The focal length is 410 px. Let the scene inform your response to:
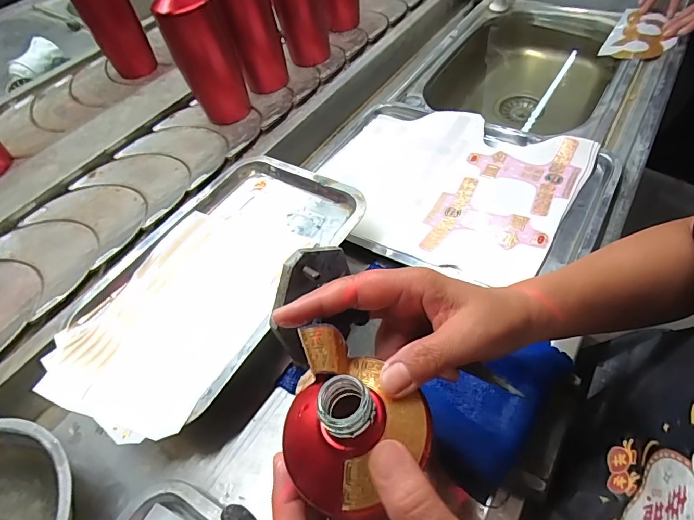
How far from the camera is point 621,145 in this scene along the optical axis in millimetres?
536

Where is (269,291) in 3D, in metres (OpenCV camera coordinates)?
(-0.076, 0.032, 0.432)

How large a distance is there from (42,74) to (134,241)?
587 mm

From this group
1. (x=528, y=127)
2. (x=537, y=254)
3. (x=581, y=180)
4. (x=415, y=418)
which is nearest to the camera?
(x=415, y=418)

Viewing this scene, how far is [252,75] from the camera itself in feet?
2.34

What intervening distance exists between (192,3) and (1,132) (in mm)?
442

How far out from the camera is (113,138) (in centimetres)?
68.6

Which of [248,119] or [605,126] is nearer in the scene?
[605,126]

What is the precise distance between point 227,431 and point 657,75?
31.35 inches

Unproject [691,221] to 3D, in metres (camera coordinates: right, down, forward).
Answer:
(0.297, -0.034, 0.328)

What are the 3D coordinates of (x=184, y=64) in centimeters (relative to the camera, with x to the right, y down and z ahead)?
(-24.0, -29.5, 65.4)

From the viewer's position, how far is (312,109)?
26.26 inches

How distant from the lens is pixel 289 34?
2.555ft

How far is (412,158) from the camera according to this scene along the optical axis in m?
0.58

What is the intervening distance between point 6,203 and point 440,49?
74.0cm

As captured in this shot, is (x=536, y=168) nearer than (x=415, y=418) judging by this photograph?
No

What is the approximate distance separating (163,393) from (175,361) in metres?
0.03

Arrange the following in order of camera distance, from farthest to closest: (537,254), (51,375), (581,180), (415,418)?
(581,180) > (537,254) > (51,375) > (415,418)

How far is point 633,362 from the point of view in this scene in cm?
38.7

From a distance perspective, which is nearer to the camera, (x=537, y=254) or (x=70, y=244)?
(x=537, y=254)

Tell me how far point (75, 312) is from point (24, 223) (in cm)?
23.7

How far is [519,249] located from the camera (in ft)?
1.50

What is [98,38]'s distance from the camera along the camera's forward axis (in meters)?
0.81
